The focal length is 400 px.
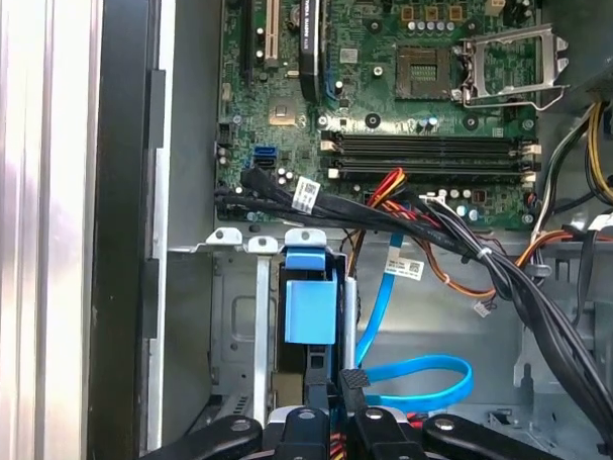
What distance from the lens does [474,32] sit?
308 mm

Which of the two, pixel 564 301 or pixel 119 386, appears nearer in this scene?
pixel 119 386

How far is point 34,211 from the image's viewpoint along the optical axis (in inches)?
13.33

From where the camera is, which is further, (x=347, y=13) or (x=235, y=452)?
(x=347, y=13)

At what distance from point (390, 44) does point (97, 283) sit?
0.891 ft

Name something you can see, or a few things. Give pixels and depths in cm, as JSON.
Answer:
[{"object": "motherboard", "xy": [431, 99], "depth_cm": 30.9}]

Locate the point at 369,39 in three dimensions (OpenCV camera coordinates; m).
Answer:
(0.049, -0.149, 0.314)

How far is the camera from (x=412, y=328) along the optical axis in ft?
1.050

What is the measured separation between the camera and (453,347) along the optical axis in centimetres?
31.8

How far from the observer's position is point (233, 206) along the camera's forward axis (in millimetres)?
300

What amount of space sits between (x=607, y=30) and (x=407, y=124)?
13.1 cm

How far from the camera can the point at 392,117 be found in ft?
1.017

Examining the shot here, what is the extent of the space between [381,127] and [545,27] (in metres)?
0.132

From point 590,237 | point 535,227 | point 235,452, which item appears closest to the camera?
point 235,452

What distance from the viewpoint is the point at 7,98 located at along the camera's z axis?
1.120 ft

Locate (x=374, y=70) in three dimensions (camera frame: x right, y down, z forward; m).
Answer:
(0.053, -0.124, 0.312)

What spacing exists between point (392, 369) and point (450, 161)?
16.2 centimetres

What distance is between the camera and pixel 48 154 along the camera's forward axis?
1.114ft
